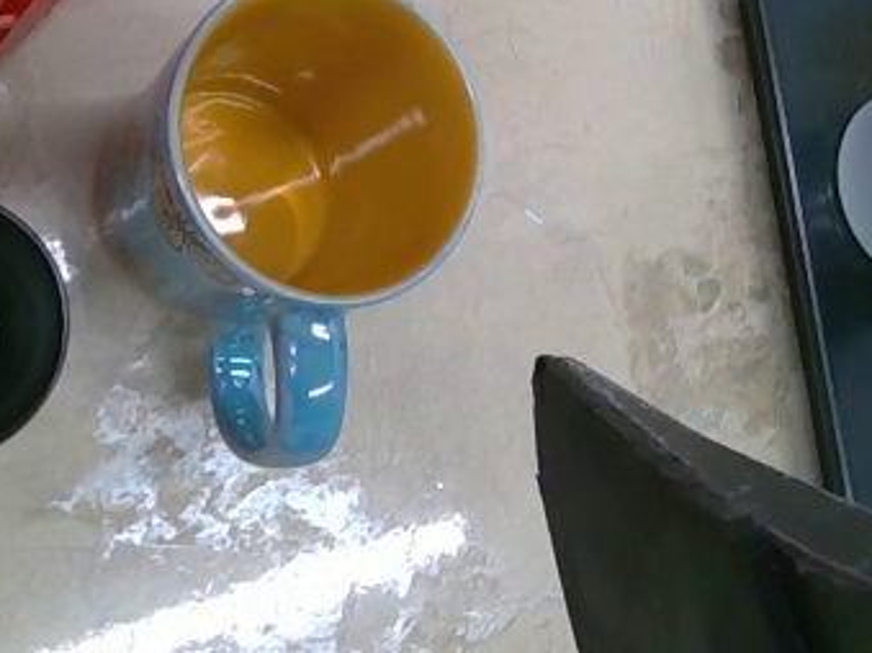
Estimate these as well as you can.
Input: Suppose I mirror this picture across its vertical axis. Would the blue mug located at x=291, y=176 then appear on the right or left?
(A) right
(B) left
Output: (A)
Input: Where would you grab the blue mug located at x=291, y=176, its right or left side, to pull it out toward the nearest side edge of the image?
(A) right
(B) left
Output: (B)
